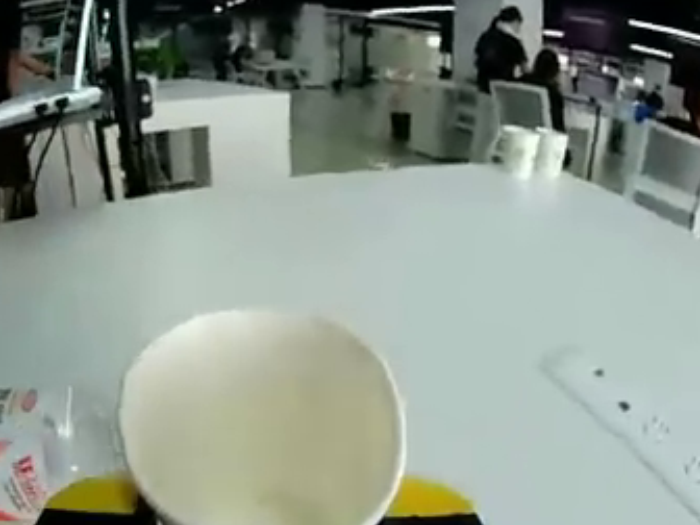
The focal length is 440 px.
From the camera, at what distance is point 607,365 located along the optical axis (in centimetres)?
27.9

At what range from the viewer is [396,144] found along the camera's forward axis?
432.4 cm

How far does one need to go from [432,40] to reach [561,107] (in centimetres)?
287.9

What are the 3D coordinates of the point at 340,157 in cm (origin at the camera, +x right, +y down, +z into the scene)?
(-6.2, -90.9, 375.1)

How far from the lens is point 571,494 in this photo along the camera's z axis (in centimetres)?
18.1

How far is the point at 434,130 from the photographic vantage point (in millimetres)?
4025

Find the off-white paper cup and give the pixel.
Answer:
(261, 453)

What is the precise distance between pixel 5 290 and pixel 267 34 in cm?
509.5

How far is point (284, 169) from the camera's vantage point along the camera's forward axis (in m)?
2.047

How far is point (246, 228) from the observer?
1.450 feet

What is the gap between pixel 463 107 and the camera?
374.3cm

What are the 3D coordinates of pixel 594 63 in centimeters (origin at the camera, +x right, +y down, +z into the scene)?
(187.2, -143.2, 263.7)

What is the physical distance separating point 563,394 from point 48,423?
27.9 cm

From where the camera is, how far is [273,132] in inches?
76.19

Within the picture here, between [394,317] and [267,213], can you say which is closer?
[394,317]

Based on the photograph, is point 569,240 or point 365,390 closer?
point 365,390

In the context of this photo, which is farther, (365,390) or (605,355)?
(605,355)

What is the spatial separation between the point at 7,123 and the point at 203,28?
4.893 meters
